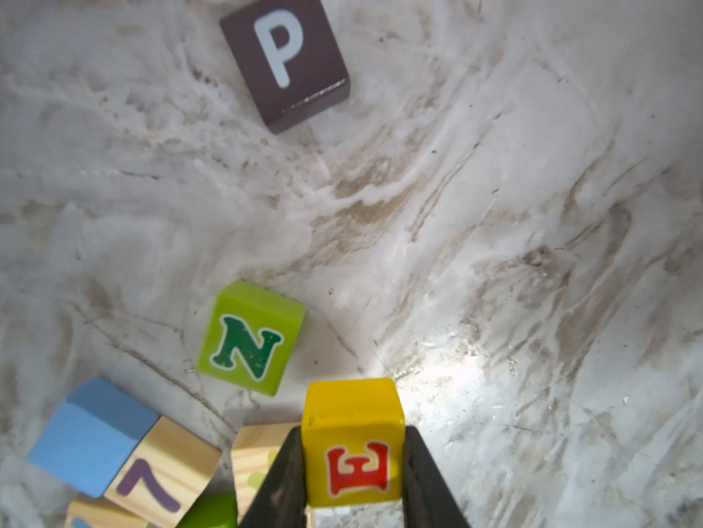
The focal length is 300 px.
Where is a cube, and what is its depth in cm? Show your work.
Pixel: (353, 419)
Edge pixels: (302, 445), (404, 439)
Apparent size = sqrt((404 - 302)^2 + (445 - 439)^2) = 102 px
Physical size: about 2.9 cm
Distance = focal length * physical size / apparent size = 300 * 2.9 / 102 = 8.5 cm
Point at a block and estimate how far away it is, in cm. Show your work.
Pixel: (256, 320)
Edge pixels: (210, 322), (291, 350)
Apparent size = sqrt((291 - 210)^2 + (350 - 322)^2) = 86 px
Physical size: about 2.8 cm
Distance = focal length * physical size / apparent size = 300 * 2.8 / 86 = 9.8 cm
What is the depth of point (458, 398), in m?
0.13
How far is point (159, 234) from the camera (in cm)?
10.9
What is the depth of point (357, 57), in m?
0.10
